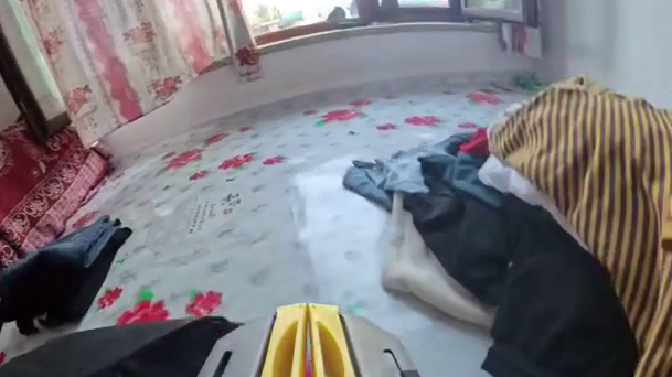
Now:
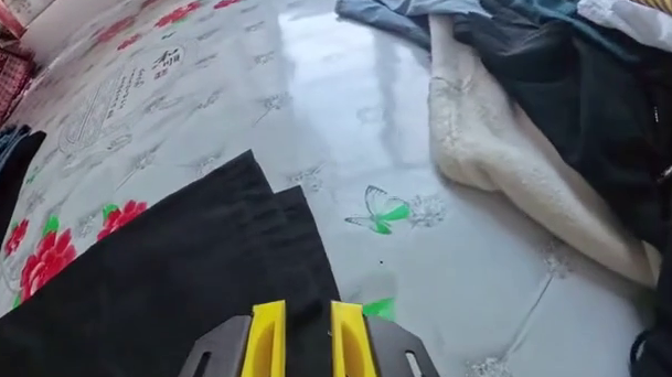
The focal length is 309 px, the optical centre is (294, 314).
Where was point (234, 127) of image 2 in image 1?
[277, 259]
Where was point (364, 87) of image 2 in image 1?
[352, 238]
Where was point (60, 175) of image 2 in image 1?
[150, 265]
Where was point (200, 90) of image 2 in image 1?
[256, 230]
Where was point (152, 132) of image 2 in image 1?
[225, 252]
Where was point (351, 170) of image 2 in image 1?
[338, 285]
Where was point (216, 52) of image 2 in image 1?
[266, 203]
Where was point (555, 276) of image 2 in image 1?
[440, 330]
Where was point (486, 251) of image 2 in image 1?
[402, 322]
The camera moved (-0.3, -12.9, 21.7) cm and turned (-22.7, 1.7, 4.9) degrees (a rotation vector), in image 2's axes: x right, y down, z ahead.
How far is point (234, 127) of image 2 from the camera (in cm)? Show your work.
Match in image 1: (277, 259)
Lens distortion: too large to triangulate
Depth by eye ≈ 31.7 cm
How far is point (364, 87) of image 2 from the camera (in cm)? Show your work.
Match in image 1: (352, 238)
Lens distortion: too large to triangulate
Depth by eye ≈ 28.8 cm
